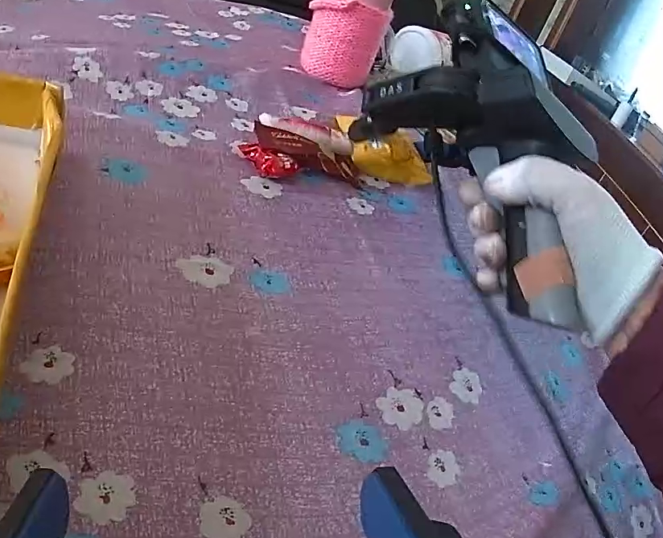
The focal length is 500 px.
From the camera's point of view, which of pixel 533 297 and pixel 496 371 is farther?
pixel 496 371

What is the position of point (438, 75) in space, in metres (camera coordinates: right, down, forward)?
(0.067, -0.113, 0.272)

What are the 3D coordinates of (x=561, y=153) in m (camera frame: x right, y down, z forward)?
(0.135, -0.069, 0.260)

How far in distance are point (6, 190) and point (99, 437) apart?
146 millimetres

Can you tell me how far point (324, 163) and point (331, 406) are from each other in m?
0.19

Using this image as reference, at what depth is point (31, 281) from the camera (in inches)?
7.18

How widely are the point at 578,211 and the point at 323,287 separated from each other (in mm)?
143

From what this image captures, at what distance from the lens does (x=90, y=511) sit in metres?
0.13

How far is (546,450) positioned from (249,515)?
0.578 ft

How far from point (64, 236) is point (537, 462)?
0.871 feet

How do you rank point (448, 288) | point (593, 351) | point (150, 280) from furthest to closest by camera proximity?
point (593, 351) > point (448, 288) > point (150, 280)

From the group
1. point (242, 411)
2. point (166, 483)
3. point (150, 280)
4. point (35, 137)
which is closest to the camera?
point (166, 483)

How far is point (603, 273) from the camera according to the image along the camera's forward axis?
230mm

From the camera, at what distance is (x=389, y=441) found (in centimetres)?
20.3

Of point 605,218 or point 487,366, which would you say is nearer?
point 605,218

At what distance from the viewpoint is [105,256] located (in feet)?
0.69

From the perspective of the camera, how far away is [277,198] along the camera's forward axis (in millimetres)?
303

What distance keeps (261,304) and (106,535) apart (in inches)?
5.08

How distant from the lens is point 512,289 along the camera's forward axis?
253mm

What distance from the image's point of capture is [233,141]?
333mm

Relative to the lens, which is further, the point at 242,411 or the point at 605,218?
the point at 605,218

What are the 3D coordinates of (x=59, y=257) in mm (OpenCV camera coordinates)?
(-120, -8, 198)

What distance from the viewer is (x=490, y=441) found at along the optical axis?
0.756 ft
